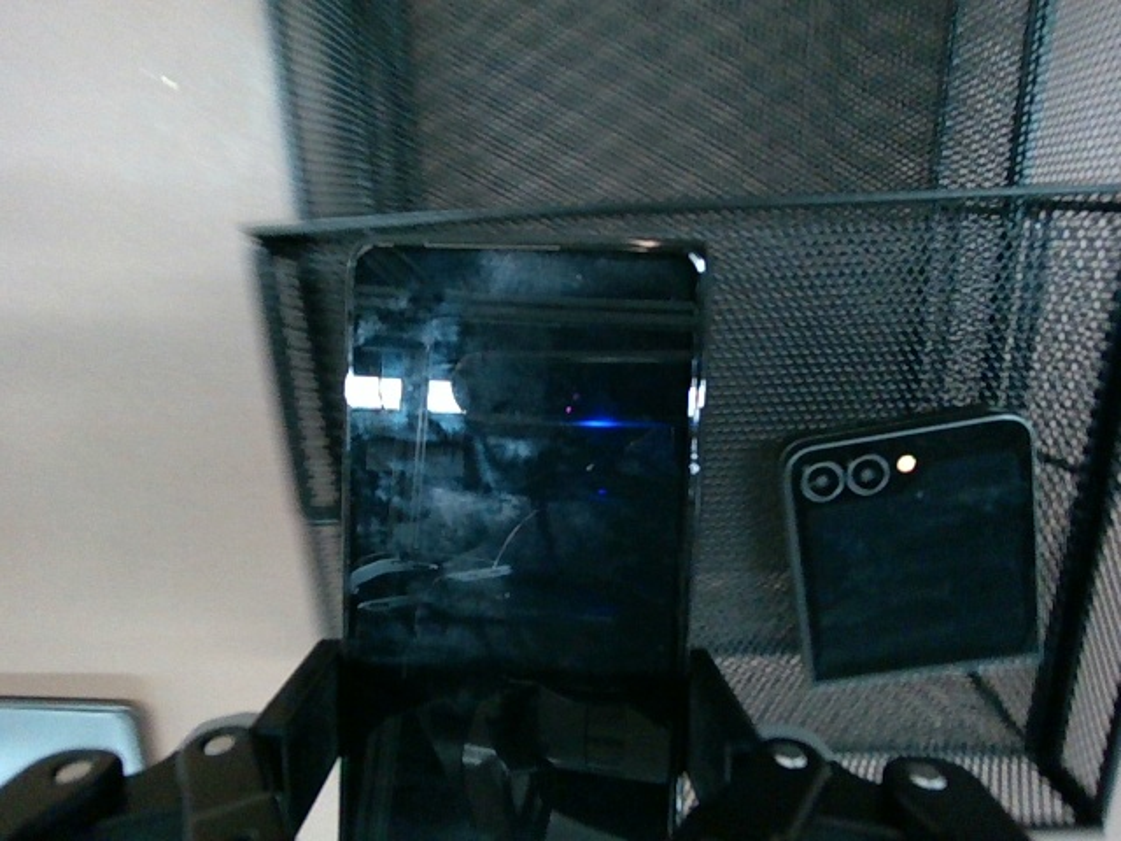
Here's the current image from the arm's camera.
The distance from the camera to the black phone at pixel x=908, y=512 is one hundred ninety-eight millimetres.
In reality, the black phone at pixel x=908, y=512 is seventy-one millimetres wide.
